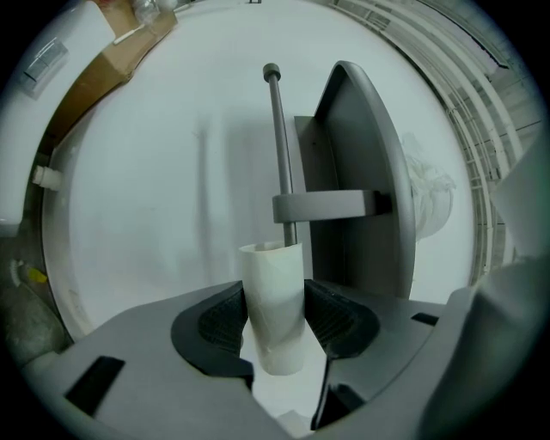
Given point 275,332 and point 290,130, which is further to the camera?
point 290,130

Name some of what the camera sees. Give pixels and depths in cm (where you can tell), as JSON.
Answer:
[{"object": "bare white cardboard tube", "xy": [275, 297], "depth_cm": 7.2}, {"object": "grey shelf", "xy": [360, 171]}]

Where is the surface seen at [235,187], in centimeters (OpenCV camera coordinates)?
(-5.7, -4.3, 17.5)

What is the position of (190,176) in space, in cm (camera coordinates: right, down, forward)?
(-12.8, -6.3, 17.0)

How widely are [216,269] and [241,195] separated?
0.110 meters

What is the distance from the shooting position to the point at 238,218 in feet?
0.567

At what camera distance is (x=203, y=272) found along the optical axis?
165 mm

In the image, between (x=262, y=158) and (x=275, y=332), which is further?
(x=262, y=158)

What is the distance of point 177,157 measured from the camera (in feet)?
0.559

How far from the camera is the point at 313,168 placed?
16.0cm

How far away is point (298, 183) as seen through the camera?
163 millimetres

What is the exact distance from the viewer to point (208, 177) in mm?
172

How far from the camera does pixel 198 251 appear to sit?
0.544 ft

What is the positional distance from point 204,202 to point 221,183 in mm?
36

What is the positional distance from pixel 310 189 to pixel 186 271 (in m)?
0.212

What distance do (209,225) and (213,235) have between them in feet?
0.051

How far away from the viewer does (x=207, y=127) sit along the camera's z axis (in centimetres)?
18.0

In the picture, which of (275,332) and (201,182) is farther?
(201,182)
